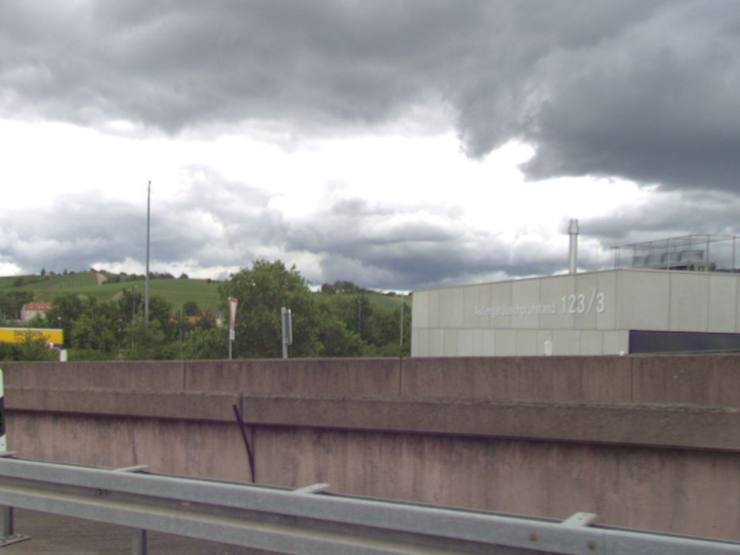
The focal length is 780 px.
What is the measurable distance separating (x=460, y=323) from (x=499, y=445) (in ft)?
233

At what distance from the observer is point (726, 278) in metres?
56.7

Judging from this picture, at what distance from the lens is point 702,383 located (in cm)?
1075

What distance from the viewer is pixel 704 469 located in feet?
13.2

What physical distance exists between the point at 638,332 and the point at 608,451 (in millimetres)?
52318

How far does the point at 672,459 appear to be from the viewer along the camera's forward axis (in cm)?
415

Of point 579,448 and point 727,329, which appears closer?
point 579,448

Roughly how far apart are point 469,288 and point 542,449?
69692 mm

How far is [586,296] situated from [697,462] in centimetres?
5482

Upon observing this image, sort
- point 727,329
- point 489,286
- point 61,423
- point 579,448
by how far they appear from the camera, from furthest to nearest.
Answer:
point 489,286 > point 727,329 > point 61,423 > point 579,448

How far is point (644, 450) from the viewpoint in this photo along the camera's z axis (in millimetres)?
4187

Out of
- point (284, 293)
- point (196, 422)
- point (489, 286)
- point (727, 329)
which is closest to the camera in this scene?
point (196, 422)

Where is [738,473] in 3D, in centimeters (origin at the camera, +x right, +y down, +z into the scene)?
(176, 93, 401)

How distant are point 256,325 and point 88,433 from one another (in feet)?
231

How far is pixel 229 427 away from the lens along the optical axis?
5.48 m

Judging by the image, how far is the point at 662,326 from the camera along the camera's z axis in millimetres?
54673

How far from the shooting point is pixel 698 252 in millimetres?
83016

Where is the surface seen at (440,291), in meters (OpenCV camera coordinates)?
(6.74, 1.49, 79.27)

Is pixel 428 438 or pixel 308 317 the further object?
pixel 308 317

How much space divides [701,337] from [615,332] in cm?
607

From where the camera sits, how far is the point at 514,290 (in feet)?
217

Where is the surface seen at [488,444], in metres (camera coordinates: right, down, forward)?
(0.66, 0.92, 4.51)

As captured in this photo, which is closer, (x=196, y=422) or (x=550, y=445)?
(x=550, y=445)
